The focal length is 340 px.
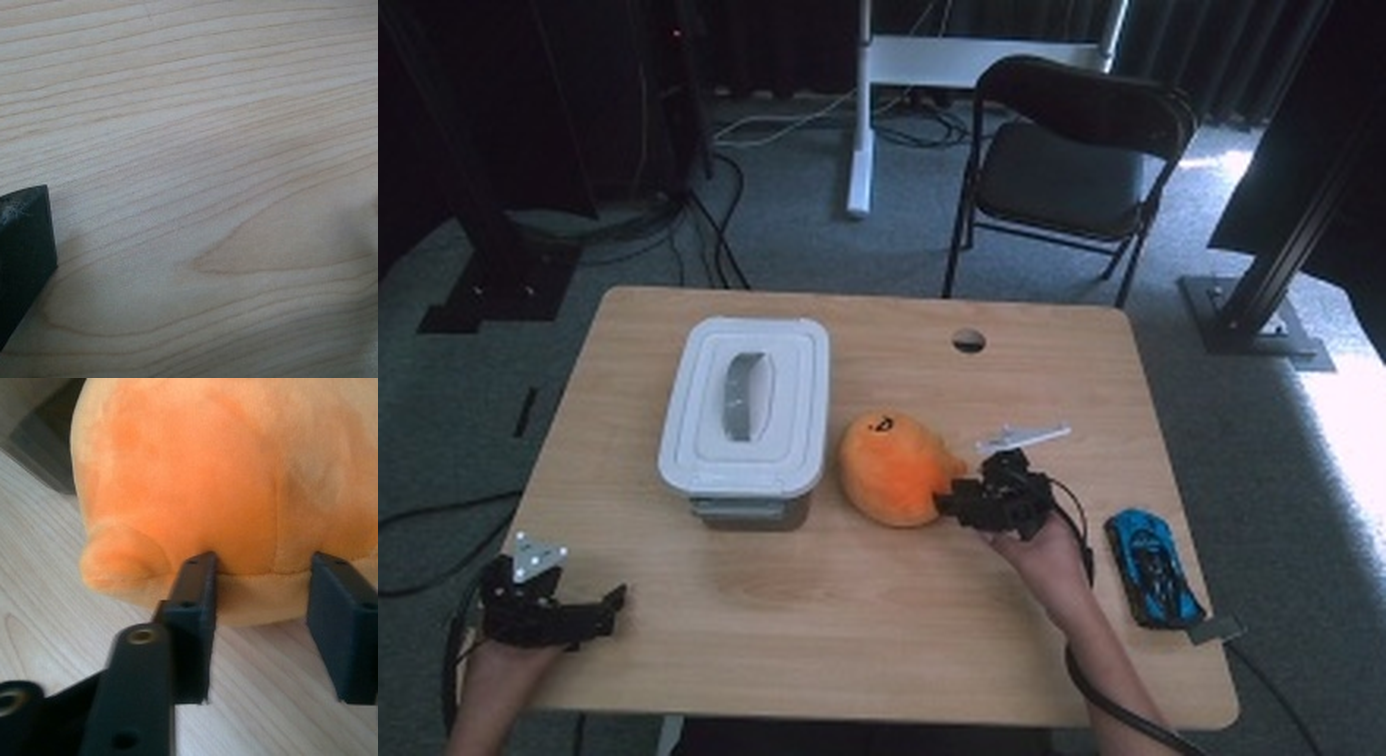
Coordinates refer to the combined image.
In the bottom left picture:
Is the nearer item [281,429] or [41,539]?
[281,429]

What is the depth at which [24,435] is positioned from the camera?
7.45 inches

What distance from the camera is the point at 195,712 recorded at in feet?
0.50

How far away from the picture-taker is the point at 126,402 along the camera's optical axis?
104mm

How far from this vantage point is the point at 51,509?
0.24 meters

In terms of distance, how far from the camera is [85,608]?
0.20 m

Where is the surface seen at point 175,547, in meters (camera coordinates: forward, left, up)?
(0.109, 0.004, 0.006)

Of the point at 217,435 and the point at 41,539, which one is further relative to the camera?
the point at 41,539

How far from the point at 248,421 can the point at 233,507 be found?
0.04 m

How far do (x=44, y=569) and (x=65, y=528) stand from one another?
2.9 centimetres

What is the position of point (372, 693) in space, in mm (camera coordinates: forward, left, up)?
(74, -42, -29)

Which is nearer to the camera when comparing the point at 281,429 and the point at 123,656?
the point at 123,656

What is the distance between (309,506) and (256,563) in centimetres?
2.4

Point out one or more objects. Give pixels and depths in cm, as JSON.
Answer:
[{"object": "orange plush", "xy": [243, 479], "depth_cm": 10.1}]

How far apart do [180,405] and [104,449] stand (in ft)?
0.09

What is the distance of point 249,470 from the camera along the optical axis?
11.0cm

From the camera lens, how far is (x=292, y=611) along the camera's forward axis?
119mm

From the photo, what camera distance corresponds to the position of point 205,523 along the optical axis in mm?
102
